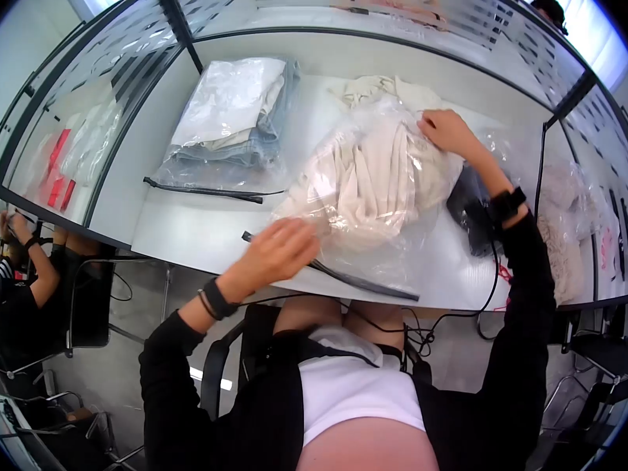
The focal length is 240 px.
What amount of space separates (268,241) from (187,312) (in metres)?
0.156

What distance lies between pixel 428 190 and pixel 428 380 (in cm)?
40.3

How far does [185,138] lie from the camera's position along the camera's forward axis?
356mm

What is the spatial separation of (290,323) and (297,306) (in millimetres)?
47

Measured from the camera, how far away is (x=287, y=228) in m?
0.294

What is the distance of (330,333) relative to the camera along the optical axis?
46.7 centimetres

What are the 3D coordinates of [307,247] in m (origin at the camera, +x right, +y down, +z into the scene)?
(-0.008, 0.015, 0.292)

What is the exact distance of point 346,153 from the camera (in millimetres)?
341

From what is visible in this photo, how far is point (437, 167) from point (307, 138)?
0.248 m

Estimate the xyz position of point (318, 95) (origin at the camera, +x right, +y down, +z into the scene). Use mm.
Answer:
(13, -312, 476)

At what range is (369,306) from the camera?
1.935ft

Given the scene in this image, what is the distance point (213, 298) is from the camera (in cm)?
30.1

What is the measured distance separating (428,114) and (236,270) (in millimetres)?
364

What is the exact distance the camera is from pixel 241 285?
11.64 inches

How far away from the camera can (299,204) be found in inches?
13.29

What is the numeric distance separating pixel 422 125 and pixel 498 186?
0.508ft

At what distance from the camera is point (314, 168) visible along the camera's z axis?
0.338 m

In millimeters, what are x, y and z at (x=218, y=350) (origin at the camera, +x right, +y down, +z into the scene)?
(-204, 249, 450)
